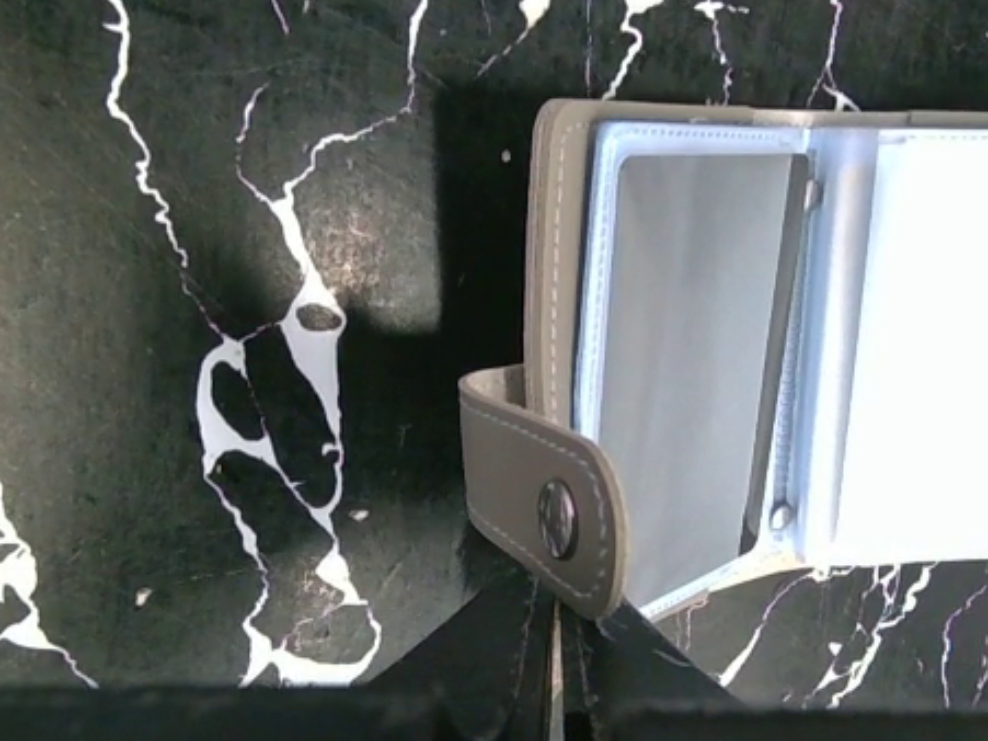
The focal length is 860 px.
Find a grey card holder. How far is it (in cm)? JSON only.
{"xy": [822, 336], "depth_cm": 17.3}
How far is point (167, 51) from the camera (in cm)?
12.6
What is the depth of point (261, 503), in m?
0.15
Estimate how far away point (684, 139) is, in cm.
13.4
